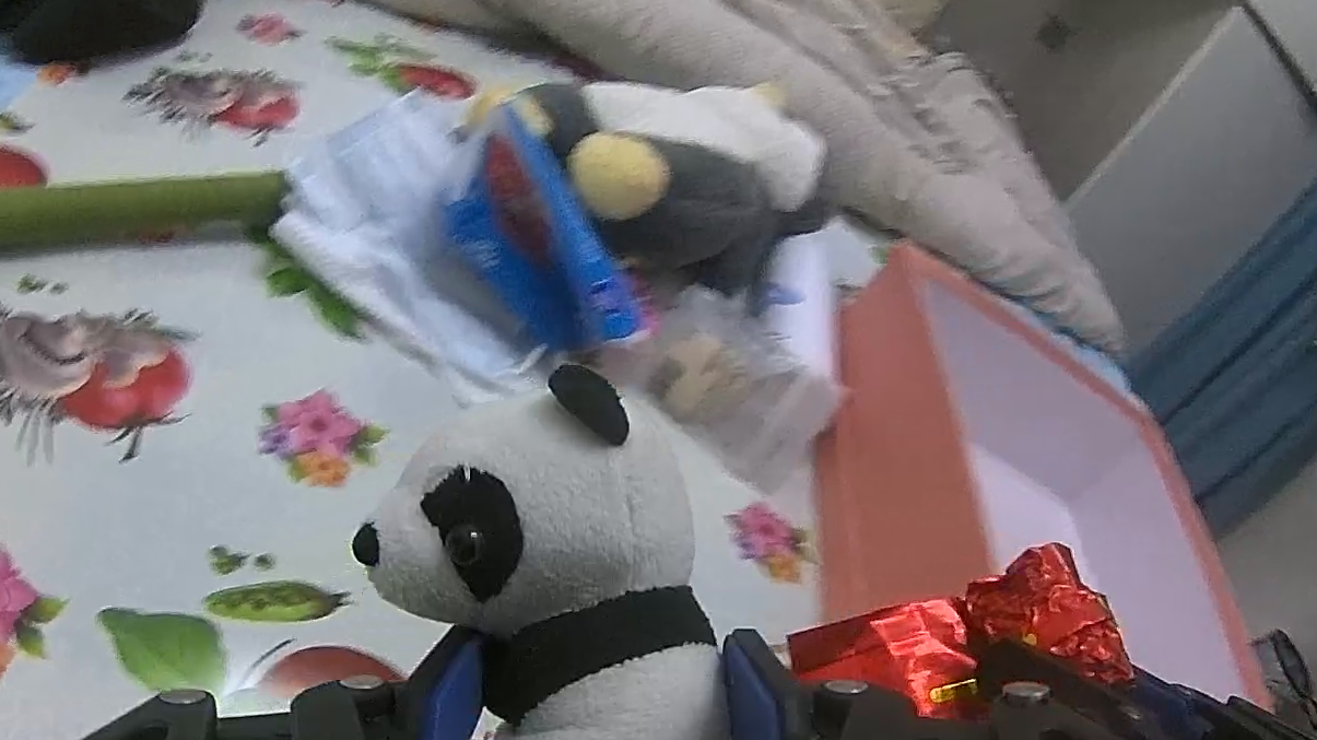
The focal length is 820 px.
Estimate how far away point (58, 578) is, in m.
0.261
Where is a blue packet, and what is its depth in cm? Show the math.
Position in the image: (519, 222)
Edge pixels: (476, 154), (590, 348)
Size in pixels = sqrt((590 - 476)^2 + (348 - 154)^2) = 225 px
True size: about 12.3 cm
Distance from the camera = focal length * true size / size in pixels = 820 * 12.3 / 225 = 44.8 cm
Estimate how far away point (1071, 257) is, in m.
1.069
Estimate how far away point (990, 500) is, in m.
0.614
